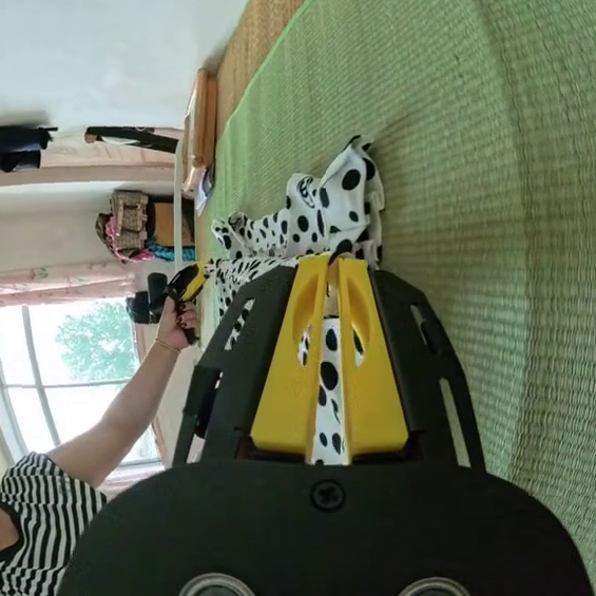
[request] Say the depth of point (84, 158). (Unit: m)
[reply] I'd say 1.708 metres.
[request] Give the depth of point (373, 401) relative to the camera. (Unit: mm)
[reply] That's 70 millimetres.
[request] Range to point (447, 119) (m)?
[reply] Its depth is about 0.159 metres.
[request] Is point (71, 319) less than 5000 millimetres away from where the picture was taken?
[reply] Yes
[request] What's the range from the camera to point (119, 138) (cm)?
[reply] Roughly 124.6 centimetres from the viewpoint.
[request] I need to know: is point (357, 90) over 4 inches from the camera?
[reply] Yes
